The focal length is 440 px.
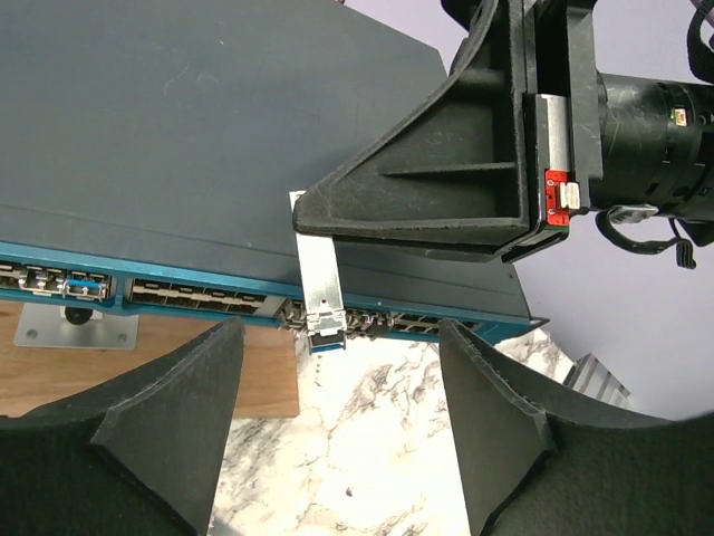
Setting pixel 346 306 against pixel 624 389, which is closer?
pixel 346 306

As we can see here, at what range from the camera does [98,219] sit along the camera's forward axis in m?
0.175

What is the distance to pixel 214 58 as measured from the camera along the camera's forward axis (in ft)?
0.849

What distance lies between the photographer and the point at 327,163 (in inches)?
10.22

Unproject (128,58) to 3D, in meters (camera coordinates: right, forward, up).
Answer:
(-0.121, 0.226, 0.112)

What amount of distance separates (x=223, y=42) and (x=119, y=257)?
0.169 meters

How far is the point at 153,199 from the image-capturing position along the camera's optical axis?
19.2 cm

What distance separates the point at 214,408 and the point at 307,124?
19.8 cm

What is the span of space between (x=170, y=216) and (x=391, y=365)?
16.91 inches

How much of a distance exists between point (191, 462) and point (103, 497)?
0.035 meters

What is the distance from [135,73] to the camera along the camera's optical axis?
224mm

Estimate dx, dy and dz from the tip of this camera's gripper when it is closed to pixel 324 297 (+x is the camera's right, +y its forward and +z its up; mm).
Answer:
(-6, 5, 10)

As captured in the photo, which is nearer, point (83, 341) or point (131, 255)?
point (131, 255)

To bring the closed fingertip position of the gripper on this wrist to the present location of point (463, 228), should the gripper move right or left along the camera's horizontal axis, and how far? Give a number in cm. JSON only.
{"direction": "right", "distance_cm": 4.2}

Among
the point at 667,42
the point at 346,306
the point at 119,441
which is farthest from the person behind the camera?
the point at 667,42

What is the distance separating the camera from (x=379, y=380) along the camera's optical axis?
556 millimetres

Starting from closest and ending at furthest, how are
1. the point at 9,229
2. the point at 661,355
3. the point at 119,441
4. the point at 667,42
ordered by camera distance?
the point at 119,441 → the point at 9,229 → the point at 667,42 → the point at 661,355

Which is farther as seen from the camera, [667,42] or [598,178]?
[667,42]

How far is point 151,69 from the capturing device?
23.0cm

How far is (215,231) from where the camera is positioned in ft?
0.653

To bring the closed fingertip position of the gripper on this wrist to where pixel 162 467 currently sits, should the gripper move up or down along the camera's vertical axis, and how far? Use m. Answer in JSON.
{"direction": "down", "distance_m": 0.020}

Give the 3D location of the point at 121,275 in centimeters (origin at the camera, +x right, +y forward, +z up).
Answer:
(-9.5, 17.2, -0.1)

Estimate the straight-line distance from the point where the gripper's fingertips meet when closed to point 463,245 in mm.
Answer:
62

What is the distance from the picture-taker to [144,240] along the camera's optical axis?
180 millimetres

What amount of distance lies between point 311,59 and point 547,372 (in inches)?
23.59

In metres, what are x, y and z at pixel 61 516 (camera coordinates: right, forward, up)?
(-0.043, 0.062, -0.035)

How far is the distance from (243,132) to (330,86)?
9.2 cm
